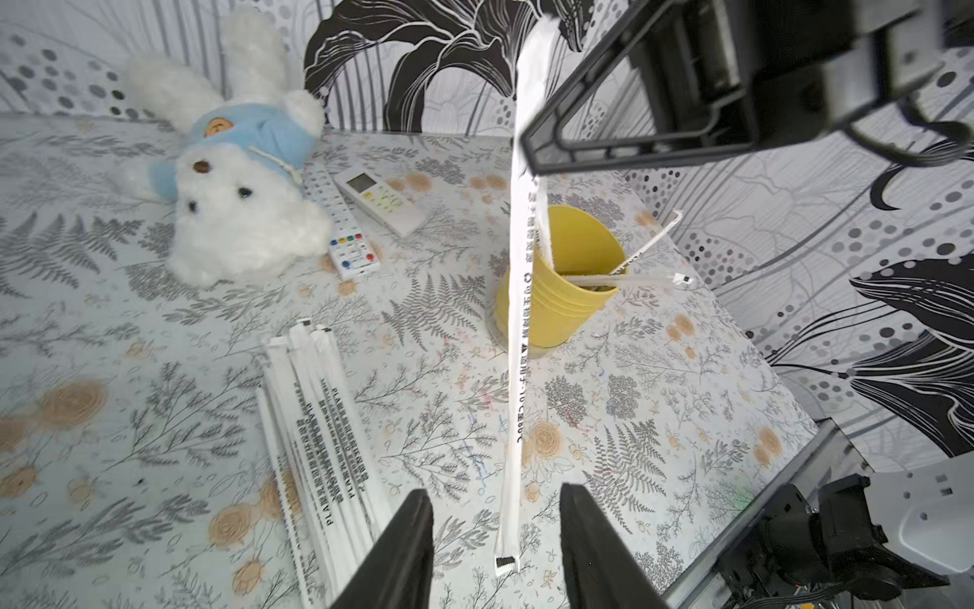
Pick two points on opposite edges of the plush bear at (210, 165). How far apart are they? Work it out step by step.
Actual size ≈ 21.2 cm
Edge pixels: (144, 198), (322, 110)
Size in the image = √((322 − 144)² + (198 − 110)²) = 199 px
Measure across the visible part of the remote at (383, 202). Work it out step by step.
Actual size ≈ 13.1 cm
Edge pixels: (342, 171), (416, 228)
Size in the image = √((416 − 342)² + (228 − 171)²) = 93 px
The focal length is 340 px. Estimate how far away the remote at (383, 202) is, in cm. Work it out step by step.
Distance from the camera = focal length × actual size / size in the image = 340 × 13.1 / 93 = 47.9 cm
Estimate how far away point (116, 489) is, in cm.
26.2
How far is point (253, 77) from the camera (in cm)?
39.3
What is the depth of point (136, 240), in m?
0.36
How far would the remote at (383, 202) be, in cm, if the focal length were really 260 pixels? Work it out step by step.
Distance from the camera = focal length × actual size / size in the image = 260 × 13.1 / 93 = 36.6 cm
